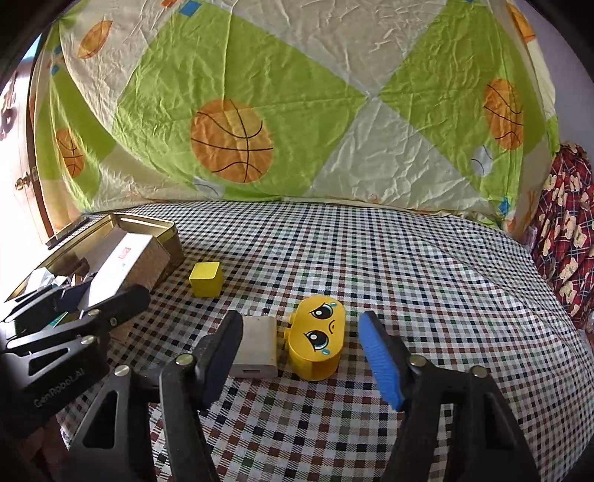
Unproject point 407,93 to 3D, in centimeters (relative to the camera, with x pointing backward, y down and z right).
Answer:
(-27.6, -26.8, 17.8)

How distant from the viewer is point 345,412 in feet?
0.413

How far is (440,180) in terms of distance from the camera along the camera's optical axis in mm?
350

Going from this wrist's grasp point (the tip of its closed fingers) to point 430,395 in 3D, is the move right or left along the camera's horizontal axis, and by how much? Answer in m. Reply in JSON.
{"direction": "right", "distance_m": 0.041}

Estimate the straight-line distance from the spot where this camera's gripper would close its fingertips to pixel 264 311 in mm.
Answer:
87

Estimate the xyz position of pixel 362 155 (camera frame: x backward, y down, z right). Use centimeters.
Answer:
(-34.7, -16.8, 10.6)

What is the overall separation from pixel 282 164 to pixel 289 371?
12.62 inches

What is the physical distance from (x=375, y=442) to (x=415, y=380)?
0.287 ft

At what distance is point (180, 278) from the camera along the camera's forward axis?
24.3cm

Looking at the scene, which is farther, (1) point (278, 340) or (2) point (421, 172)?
(2) point (421, 172)

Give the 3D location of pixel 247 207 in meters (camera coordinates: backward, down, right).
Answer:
(-0.416, -0.090, -0.098)

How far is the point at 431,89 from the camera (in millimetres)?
263

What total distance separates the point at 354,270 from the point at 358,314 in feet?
0.213

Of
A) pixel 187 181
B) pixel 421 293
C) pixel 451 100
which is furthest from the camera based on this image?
pixel 187 181

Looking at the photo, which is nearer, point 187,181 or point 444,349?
point 444,349

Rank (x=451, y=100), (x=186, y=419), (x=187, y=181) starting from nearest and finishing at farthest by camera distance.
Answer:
(x=186, y=419)
(x=451, y=100)
(x=187, y=181)

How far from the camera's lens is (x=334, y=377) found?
150 millimetres

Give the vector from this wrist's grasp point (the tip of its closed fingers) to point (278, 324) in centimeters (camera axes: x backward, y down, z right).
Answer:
(-6.6, 2.5, -2.0)

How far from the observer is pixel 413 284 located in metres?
0.236

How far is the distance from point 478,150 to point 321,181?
324 millimetres

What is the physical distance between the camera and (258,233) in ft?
1.087

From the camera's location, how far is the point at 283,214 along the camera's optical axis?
0.387 metres

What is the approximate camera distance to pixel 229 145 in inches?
13.69

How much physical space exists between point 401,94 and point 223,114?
299mm

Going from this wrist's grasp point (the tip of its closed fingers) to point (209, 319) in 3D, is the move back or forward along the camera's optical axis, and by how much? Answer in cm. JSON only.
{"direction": "forward", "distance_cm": 6.6}

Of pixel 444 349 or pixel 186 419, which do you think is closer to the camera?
pixel 186 419

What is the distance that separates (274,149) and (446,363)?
37.5 centimetres
